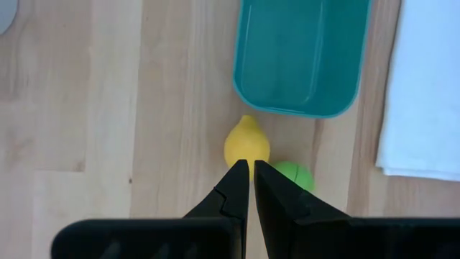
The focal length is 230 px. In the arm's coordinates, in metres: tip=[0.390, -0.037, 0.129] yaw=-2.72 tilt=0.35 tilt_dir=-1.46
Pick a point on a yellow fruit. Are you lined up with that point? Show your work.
Yellow fruit: pixel (246, 140)
Spot straight below the gripper: (230, 151)
Offset right in the picture ≈ 0.014 m
Offset up in the picture ≈ 0.009 m
Picture right, in the arm's axes = (cos(yaw), sin(yaw)) = (cos(-2.72), sin(-2.72)) = (-0.912, -0.409)
Picture up, in the arm's axes = (-sin(yaw), cos(yaw)) = (0.409, -0.912)
Move = offset right × picture right + offset up × picture up = 0.014 × (-0.912, -0.409) + 0.009 × (0.409, -0.912) = (-0.009, -0.014) m
Target = tip + move = (0.390, -0.037) + (-0.009, -0.014) = (0.381, -0.051) m
Length of the move = √((-0.009)² + (-0.014)²) = 0.017 m
Lined up (within 0.02 m)? 0.017 < 0.02, so yes
